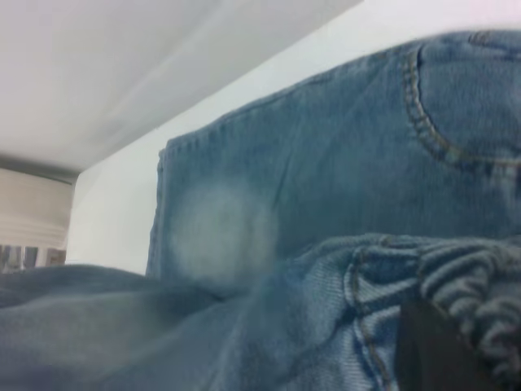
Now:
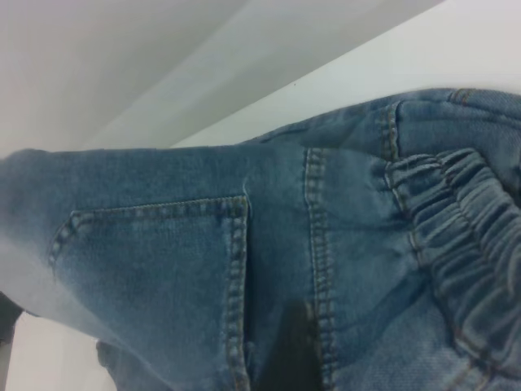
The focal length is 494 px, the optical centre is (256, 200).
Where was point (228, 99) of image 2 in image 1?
[258, 56]
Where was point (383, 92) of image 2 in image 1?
[409, 40]
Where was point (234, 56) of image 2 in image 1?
[262, 11]
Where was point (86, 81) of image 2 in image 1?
[121, 41]
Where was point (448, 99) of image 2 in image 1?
[468, 42]
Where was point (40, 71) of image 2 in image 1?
[78, 33]
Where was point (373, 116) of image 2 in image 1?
[395, 62]
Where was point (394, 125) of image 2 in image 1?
[415, 70]
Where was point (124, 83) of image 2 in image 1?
[158, 43]
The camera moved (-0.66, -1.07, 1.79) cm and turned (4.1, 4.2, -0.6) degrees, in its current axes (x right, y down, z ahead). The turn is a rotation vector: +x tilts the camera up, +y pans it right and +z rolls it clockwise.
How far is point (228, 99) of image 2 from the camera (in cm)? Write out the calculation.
In image 1: (258, 56)
Lens distortion: small
With the camera's turn undone = (258, 56) rotated by (-4.1, -4.2, 0.6) degrees = (223, 93)
Shift in y = 93 − 99 = -6 px, too small to triangulate
Estimated depth ≈ 53.6 cm
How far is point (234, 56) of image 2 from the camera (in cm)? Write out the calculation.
In image 1: (262, 11)
Lens distortion: small
With the camera's turn undone = (262, 11) rotated by (-4.1, -4.2, 0.6) degrees = (228, 50)
Shift in x = 228 − 234 = -6 px, too small to triangulate
Estimated depth ≈ 46.4 cm
